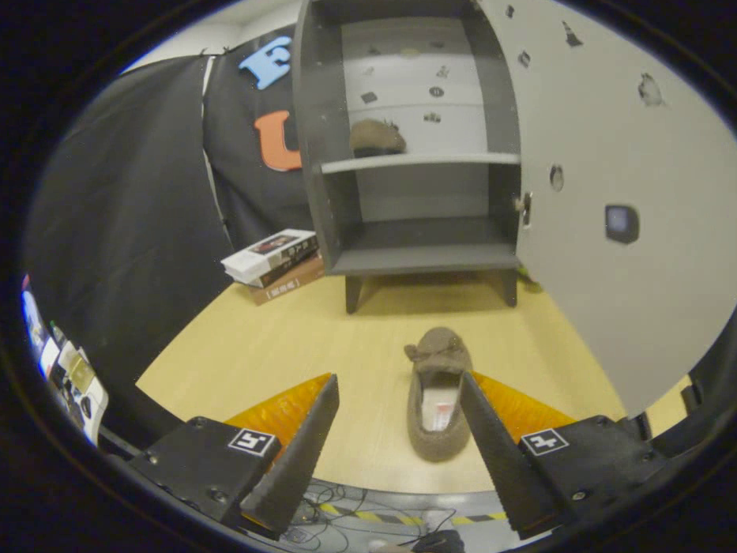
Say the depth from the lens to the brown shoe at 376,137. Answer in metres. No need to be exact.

0.41 metres from the camera.

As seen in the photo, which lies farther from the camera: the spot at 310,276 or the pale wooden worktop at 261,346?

It's the spot at 310,276.

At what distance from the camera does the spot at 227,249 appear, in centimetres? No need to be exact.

105 centimetres.

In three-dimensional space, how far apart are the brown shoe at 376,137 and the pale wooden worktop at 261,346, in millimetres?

About 508 millimetres apart.

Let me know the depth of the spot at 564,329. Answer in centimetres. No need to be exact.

The depth is 37 centimetres.

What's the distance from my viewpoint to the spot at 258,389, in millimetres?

It's 366 millimetres away.

